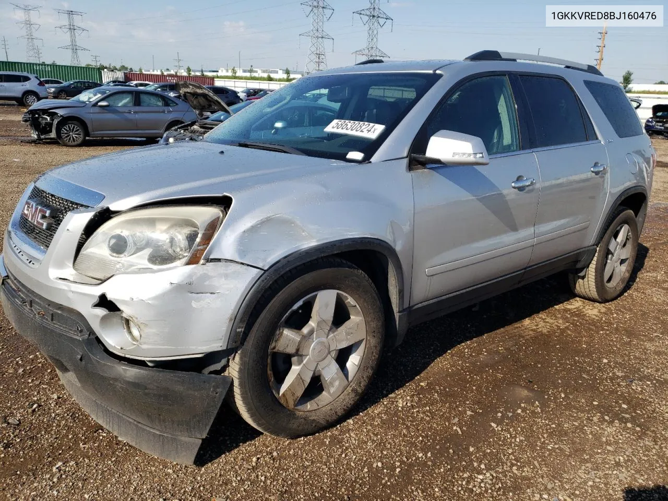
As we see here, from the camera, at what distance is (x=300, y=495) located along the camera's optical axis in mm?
2266

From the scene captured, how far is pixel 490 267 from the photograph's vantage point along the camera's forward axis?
3.25 meters

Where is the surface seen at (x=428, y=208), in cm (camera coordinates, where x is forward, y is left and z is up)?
(275, -48, 21)

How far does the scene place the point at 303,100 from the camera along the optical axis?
3479 millimetres

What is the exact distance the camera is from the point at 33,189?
2.67 meters

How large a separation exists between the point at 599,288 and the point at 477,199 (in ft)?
6.69

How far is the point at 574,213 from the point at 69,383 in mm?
3274

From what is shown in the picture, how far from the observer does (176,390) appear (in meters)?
2.13

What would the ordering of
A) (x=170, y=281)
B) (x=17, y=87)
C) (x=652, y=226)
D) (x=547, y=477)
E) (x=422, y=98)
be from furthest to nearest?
(x=17, y=87), (x=652, y=226), (x=422, y=98), (x=547, y=477), (x=170, y=281)

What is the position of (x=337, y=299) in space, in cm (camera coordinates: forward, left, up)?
(254, -2, -23)

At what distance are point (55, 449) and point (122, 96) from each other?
531 inches

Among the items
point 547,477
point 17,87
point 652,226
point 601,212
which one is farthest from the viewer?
point 17,87

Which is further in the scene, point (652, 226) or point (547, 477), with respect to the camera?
point (652, 226)

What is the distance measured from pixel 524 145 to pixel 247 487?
8.23 feet

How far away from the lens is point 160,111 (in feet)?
48.6

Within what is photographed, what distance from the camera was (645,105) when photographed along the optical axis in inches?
1444

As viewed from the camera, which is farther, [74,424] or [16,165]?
[16,165]

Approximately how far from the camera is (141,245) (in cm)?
210

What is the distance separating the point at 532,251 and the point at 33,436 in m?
2.98

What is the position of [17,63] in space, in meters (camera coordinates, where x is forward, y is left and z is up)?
(47.00, 27.38, 16.14)

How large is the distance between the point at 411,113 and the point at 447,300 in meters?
1.06

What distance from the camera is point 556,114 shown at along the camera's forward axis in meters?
3.70

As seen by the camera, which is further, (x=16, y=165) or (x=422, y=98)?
(x=16, y=165)
